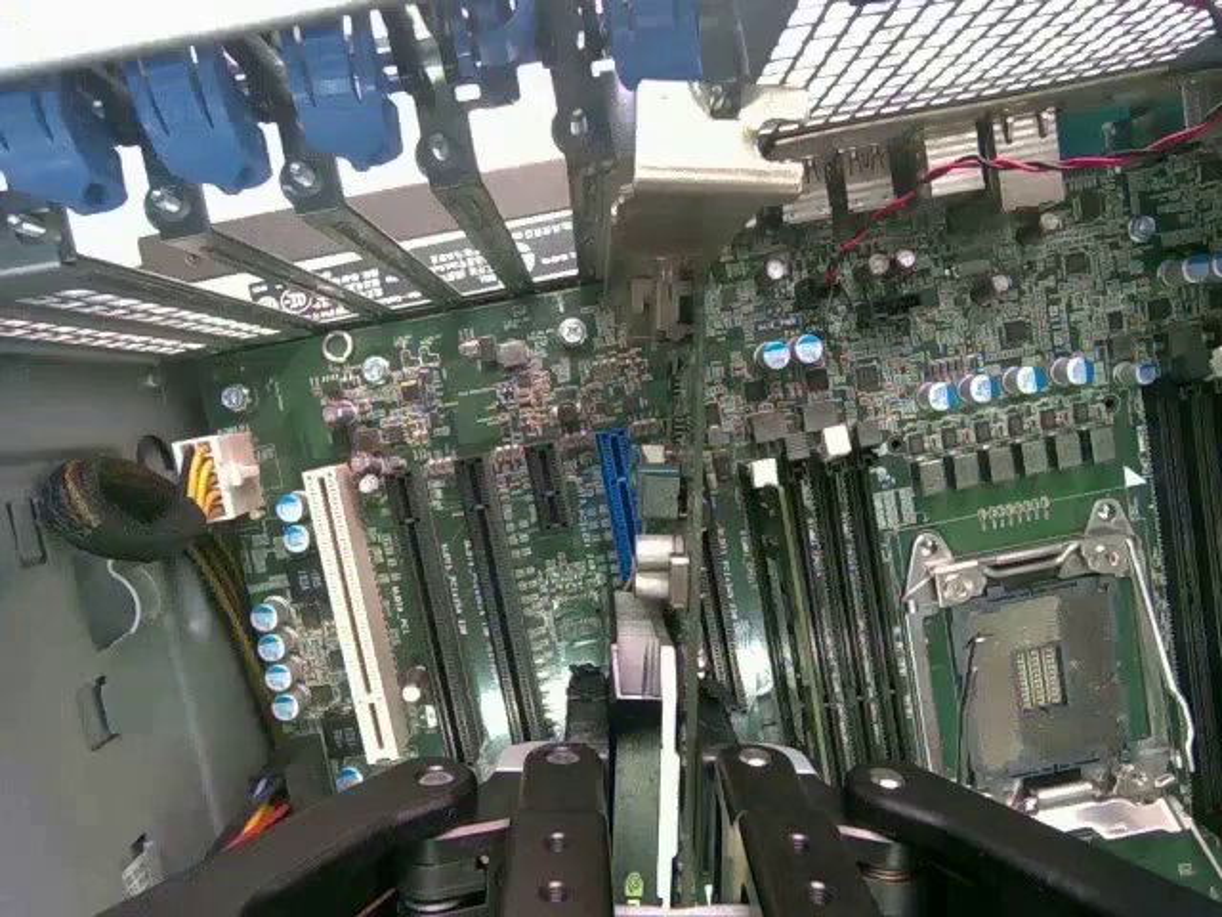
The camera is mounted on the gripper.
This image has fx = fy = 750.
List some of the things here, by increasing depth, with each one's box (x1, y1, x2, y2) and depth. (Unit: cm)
white power connector: [172, 432, 263, 522], 20.8 cm
white PCI slot: [304, 464, 407, 762], 21.4 cm
black memory slot: [525, 443, 569, 531], 22.3 cm
black memory slot: [386, 470, 483, 764], 22.5 cm
black memory slot: [808, 460, 876, 768], 22.6 cm
black memory slot: [1142, 382, 1222, 831], 22.6 cm
black memory slot: [703, 520, 745, 707], 22.7 cm
black memory slot: [454, 458, 548, 743], 22.7 cm
green motherboard: [199, 153, 1222, 896], 22.8 cm
black memory slot: [842, 455, 911, 760], 22.8 cm
black memory slot: [741, 470, 806, 747], 22.9 cm

